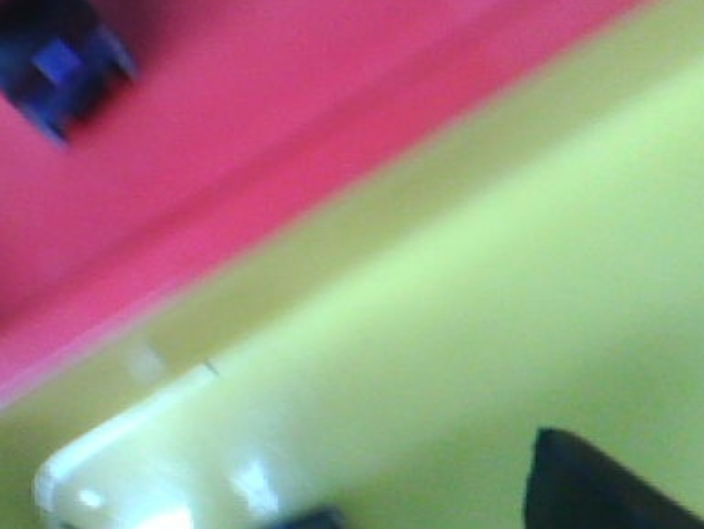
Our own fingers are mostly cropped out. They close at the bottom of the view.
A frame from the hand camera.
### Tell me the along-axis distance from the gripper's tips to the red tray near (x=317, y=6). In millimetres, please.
150

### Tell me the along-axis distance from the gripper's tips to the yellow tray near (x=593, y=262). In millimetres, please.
103

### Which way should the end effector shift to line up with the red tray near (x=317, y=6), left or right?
right

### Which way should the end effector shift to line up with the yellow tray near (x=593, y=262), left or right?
right

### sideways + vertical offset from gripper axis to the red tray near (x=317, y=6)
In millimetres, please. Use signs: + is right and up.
(19, 51)

